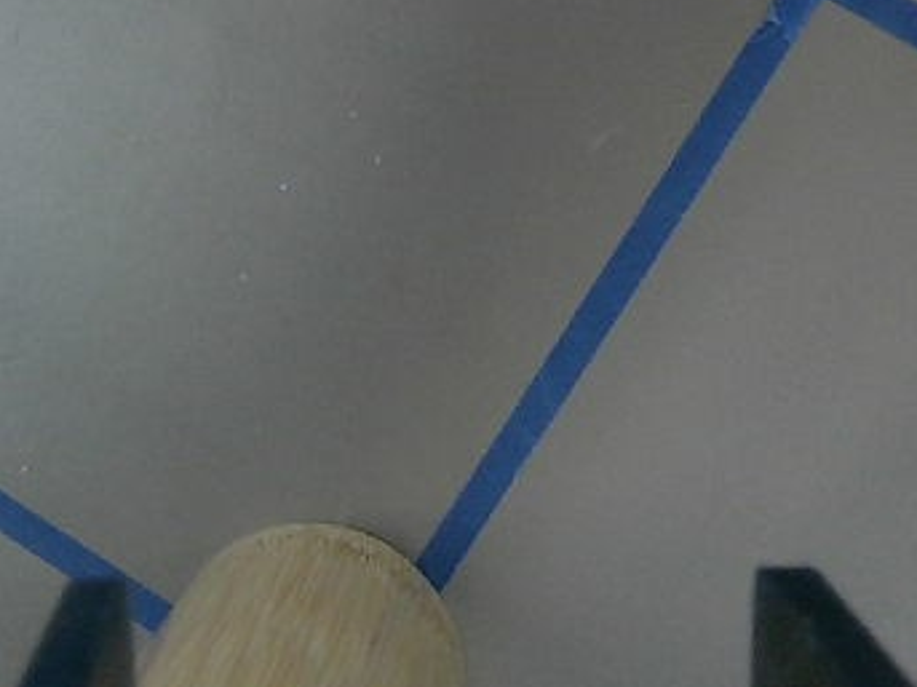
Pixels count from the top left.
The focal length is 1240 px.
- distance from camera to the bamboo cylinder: 25 cm
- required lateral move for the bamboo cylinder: left
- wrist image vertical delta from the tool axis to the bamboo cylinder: down: 5 cm
